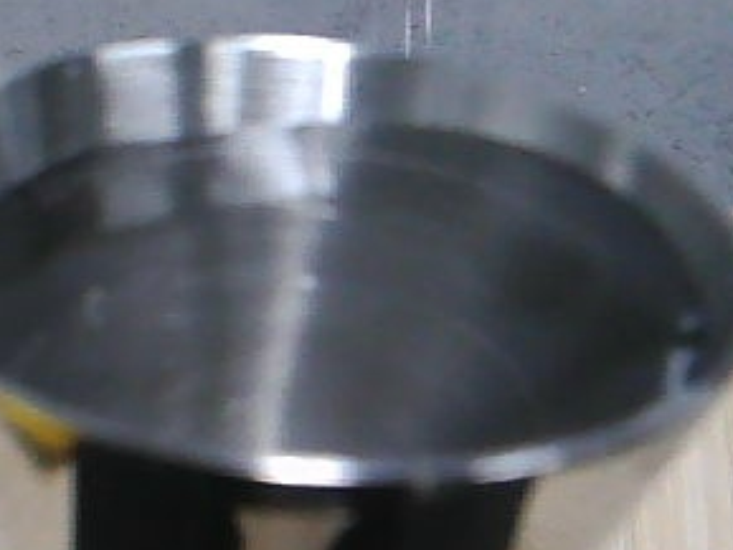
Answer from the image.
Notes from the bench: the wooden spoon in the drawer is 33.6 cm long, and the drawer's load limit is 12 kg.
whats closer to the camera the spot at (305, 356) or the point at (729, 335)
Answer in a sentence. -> Between the point at (729, 335) and the spot at (305, 356), the nearer to the camera turns out to be the point at (729, 335).
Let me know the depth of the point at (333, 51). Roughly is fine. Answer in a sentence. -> In camera coordinates, the point at (333, 51) has a depth of 10 cm.
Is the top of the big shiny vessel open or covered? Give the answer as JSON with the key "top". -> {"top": "open"}
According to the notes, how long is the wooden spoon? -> The wooden spoon is 33.6 cm long.
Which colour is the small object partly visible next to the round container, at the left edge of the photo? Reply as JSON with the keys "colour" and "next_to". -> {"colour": "yellow", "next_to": "round metal container"}
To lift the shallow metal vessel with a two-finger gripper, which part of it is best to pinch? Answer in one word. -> Rim
